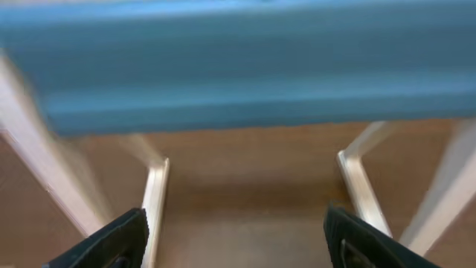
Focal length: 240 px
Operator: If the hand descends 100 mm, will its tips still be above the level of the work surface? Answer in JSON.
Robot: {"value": true}
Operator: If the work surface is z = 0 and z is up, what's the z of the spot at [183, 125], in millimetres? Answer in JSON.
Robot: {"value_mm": 217}
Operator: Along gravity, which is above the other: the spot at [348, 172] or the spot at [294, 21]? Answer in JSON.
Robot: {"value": "spot at [294, 21]"}
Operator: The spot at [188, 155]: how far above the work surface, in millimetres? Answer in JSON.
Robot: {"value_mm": 0}
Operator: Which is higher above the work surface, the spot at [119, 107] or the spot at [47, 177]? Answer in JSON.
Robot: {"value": "spot at [119, 107]"}
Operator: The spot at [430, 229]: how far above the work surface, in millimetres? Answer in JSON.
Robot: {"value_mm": 115}
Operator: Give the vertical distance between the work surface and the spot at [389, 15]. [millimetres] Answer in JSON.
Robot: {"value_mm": 271}
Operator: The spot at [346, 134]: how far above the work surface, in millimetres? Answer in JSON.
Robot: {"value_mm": 0}
